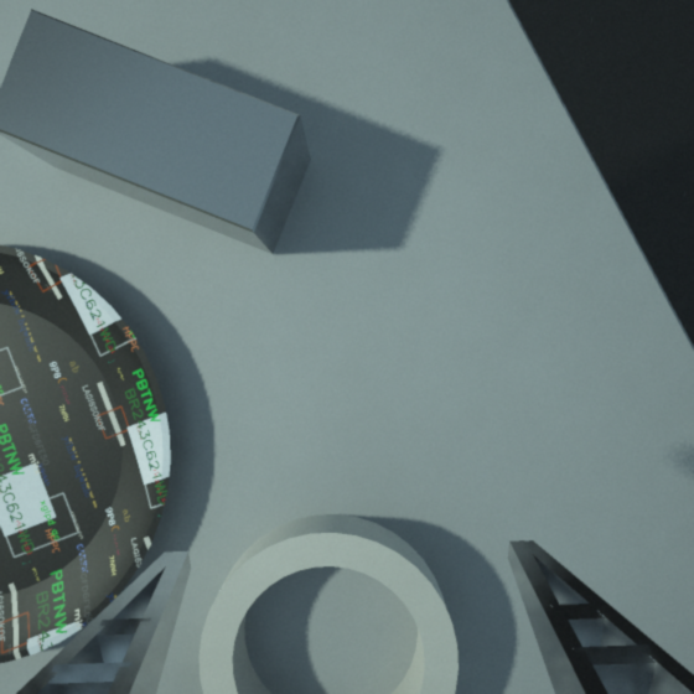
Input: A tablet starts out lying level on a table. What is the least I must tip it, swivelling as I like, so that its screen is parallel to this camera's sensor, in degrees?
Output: 1°
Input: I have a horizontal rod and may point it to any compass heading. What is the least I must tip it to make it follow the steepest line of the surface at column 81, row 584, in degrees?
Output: 26°
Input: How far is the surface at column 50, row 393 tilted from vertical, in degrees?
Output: 90°
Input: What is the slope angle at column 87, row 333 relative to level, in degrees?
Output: 26°
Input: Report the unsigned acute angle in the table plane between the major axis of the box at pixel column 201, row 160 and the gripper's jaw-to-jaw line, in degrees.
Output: 23°
